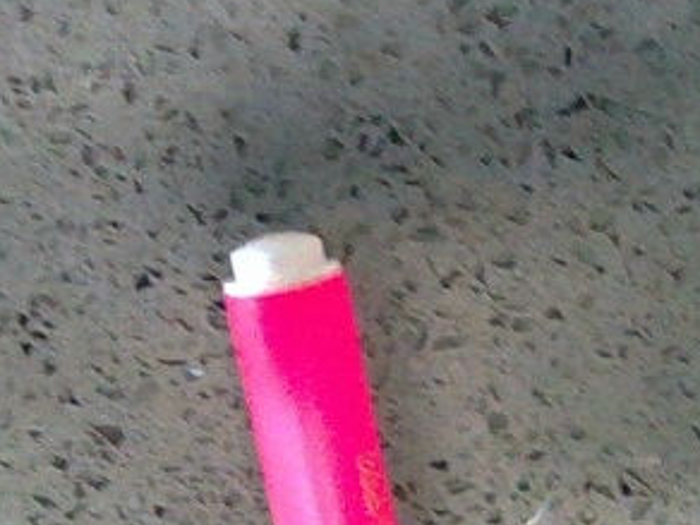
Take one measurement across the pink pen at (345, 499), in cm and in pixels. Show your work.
Real size ≈ 1.5 cm
Edge pixels: (271, 515), (389, 490)
Apparent size = sqrt((389 - 271)^2 + (515 - 490)^2) = 121 px
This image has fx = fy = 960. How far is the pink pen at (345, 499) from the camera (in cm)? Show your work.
Distance from the camera = focal length * real size / apparent size = 960 * 1.5 / 121 = 11.9 cm
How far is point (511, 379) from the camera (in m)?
0.123
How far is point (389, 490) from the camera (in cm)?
12.6
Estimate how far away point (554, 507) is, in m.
0.123
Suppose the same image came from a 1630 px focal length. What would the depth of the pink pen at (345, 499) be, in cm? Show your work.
Distance from the camera = focal length * real size / apparent size = 1630 * 1.5 / 121 = 20.2 cm
